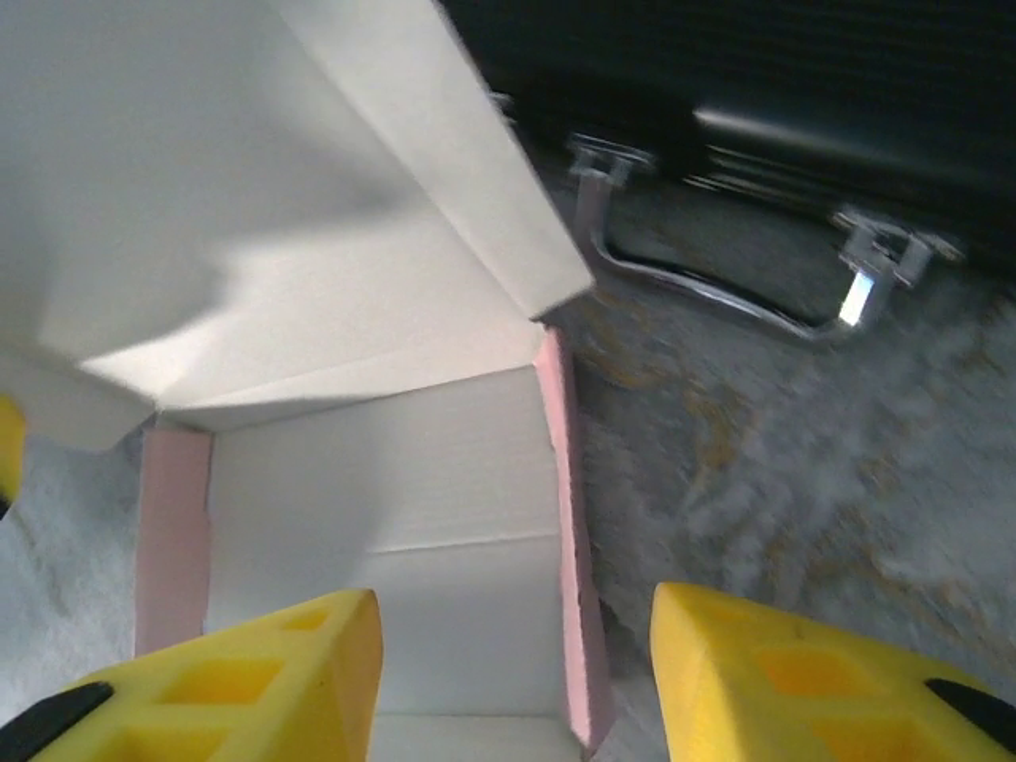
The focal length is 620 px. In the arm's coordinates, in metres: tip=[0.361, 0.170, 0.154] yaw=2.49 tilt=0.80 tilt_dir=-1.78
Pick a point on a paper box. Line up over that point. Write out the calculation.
Paper box: pixel (288, 245)
Spot straight below the gripper: (672, 575)
Error right in the picture ≈ -0.085 m
Error up in the picture ≈ 0.095 m
Picture right, in the arm's axes = (cos(yaw), sin(yaw)) = (cos(2.49), sin(2.49)) = (-0.795, 0.606)
Picture up, in the arm's axes = (-sin(yaw), cos(yaw)) = (-0.606, -0.795)
Move = error right · picture right + error up · picture up = -0.085 · (-0.795, 0.606) + 0.095 · (-0.606, -0.795) = (0.010, -0.127) m
Target = tip + move = (0.361, 0.170) + (0.010, -0.127) = (0.371, 0.043) m
Length of the move = √(0.010² + (-0.127)²) = 0.127 m
Lined up to begin with (within 0.02 m)? 0.127 ≥ 0.02, so no
